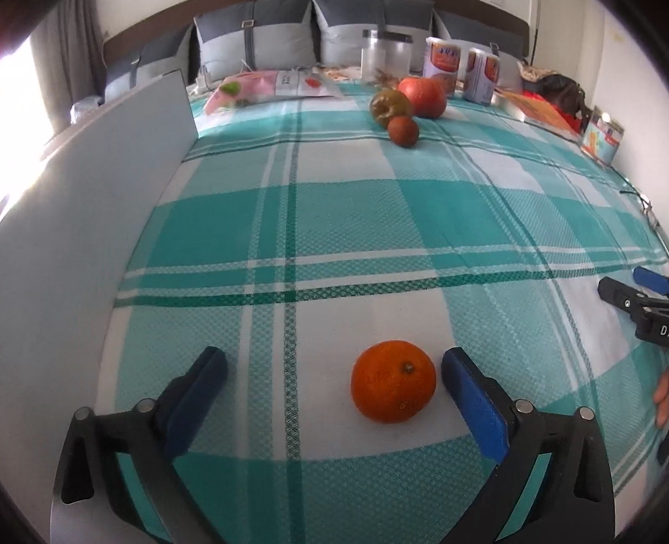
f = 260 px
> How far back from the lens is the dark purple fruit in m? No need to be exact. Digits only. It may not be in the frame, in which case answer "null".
null
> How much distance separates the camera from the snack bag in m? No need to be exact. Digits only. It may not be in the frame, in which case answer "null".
0.31
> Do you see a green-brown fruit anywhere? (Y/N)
Y
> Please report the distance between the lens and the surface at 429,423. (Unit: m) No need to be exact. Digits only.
0.09
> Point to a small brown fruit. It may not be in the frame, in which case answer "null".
403,131
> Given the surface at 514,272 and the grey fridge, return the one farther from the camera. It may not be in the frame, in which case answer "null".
null
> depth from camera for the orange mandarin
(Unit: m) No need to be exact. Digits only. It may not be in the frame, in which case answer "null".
0.08
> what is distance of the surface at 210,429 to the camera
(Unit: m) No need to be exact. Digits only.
0.09
